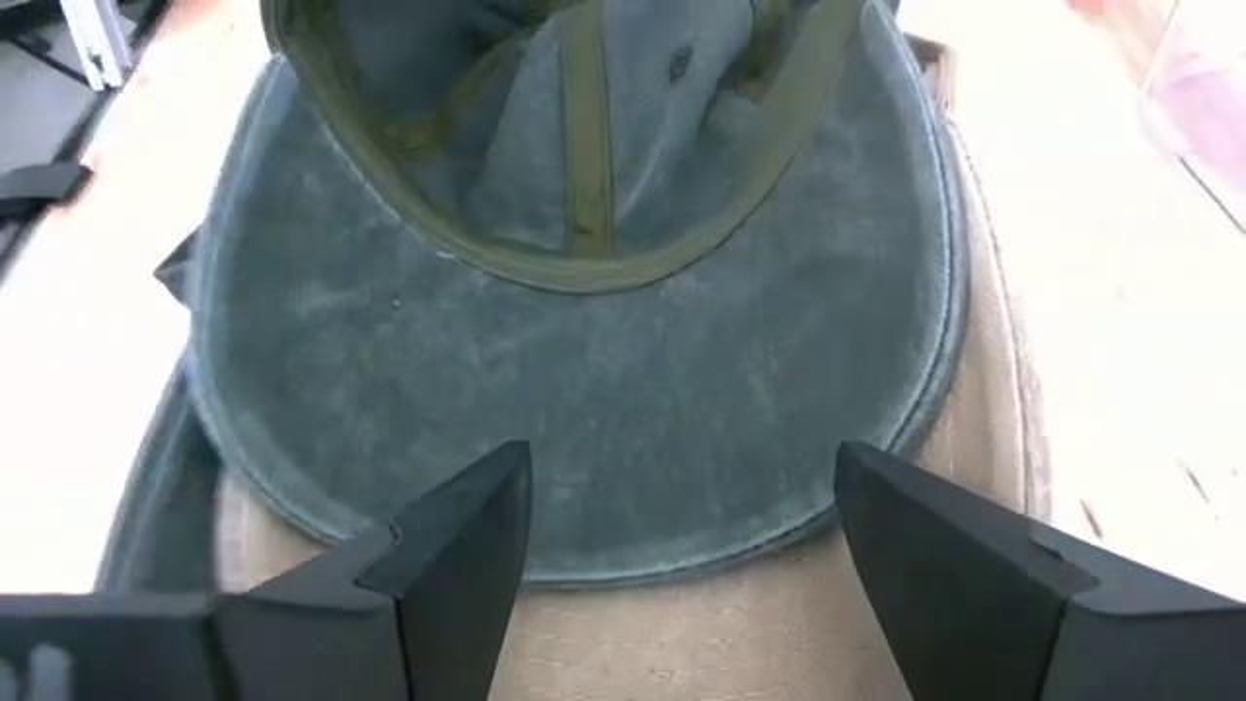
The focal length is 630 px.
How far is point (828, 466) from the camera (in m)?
0.118
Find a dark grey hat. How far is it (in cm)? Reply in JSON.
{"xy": [581, 236], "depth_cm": 19.2}
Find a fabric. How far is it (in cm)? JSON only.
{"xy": [760, 631], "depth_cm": 11.8}
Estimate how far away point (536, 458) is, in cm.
14.6
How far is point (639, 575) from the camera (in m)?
0.129
